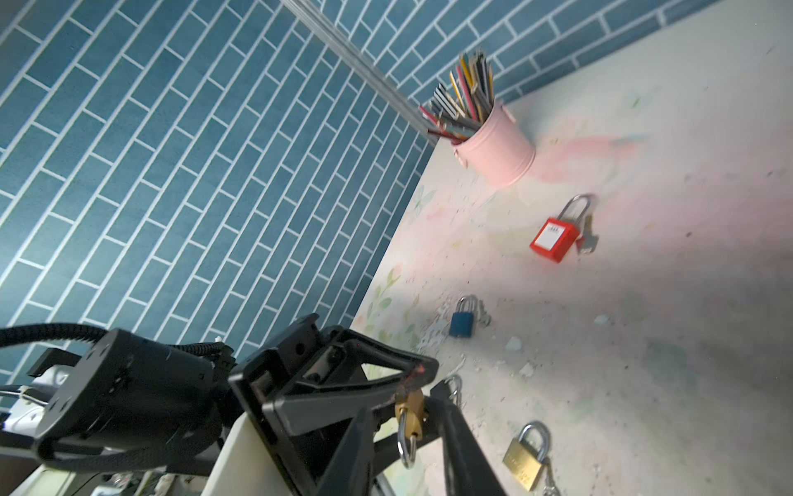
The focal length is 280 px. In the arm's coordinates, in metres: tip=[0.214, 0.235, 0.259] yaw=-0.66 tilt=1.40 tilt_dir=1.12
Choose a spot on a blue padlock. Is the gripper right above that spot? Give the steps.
Blue padlock: at (464, 317)
Going straight down, the gripper lands: below the image
Gap right in the image ~ -0.124 m
Gap up in the image ~ 0.223 m
Image right, in the arm's axes = (cos(yaw), sin(yaw)) = (cos(-0.66), sin(-0.66)) = (0.790, -0.613)
Image up, in the arm's axes = (-sin(yaw), cos(yaw)) = (0.613, 0.790)
Move = gap right * image right + gap up * image up = -0.124 * (0.790, -0.613) + 0.223 * (0.613, 0.790) = (0.039, 0.252) m
Goal = tip + move = (0.214, 0.235) + (0.039, 0.252) = (0.253, 0.487) m
Length of the move = sqrt(0.039**2 + 0.252**2) = 0.255 m
Lined up (within 0.02 m)? 0.255 >= 0.02, so no
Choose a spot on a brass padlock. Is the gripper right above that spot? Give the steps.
Brass padlock: at (524, 460)
Going straight down, the gripper lands: below the image
Gap right in the image ~ -0.091 m
Gap up in the image ~ 0.044 m
Image right, in the arm's axes = (cos(yaw), sin(yaw)) = (cos(-0.66), sin(-0.66)) = (0.790, -0.613)
Image up, in the arm's axes = (-sin(yaw), cos(yaw)) = (0.613, 0.790)
Move = gap right * image right + gap up * image up = -0.091 * (0.790, -0.613) + 0.044 * (0.613, 0.790) = (-0.045, 0.091) m
Goal = tip + move = (0.214, 0.235) + (-0.045, 0.091) = (0.169, 0.326) m
Length of the move = sqrt((-0.045)**2 + 0.091**2) = 0.102 m
Lined up (within 0.02 m)? 0.102 >= 0.02, so no
